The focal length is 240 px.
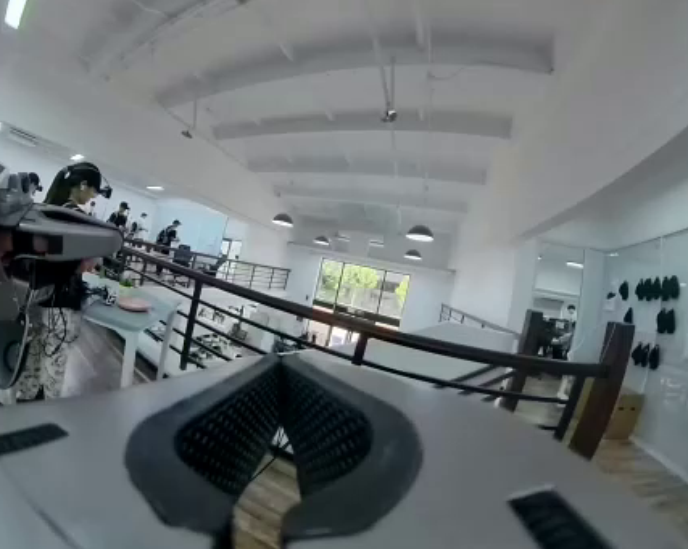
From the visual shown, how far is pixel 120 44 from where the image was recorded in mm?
1305

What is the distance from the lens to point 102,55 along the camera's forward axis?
54.08 inches

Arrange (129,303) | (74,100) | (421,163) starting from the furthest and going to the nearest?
1. (421,163)
2. (74,100)
3. (129,303)

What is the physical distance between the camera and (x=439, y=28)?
1.67 m

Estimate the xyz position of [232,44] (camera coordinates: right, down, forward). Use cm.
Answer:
(-119.9, -275.2, 191.5)

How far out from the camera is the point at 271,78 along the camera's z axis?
2365mm

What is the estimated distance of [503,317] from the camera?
144.49 inches

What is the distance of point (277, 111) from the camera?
3.58m

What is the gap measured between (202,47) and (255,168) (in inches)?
143.62

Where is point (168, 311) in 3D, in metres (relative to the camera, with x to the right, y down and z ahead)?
(-1.203, 0.305, 1.437)

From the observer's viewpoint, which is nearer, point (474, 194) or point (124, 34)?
point (124, 34)

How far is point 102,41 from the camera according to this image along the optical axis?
3.886ft

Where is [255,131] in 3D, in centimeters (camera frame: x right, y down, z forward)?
(-166.8, -283.0, 404.6)

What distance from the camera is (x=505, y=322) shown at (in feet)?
11.73

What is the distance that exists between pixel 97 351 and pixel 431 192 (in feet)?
22.26

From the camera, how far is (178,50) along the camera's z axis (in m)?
1.84

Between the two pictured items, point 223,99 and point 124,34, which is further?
point 223,99

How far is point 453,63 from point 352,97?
1.62 m

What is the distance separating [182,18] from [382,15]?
2.00 m

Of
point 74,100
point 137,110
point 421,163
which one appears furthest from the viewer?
point 421,163

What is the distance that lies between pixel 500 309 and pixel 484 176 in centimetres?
264.9

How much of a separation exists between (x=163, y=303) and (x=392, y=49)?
3.33 m

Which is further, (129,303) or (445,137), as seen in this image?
(445,137)
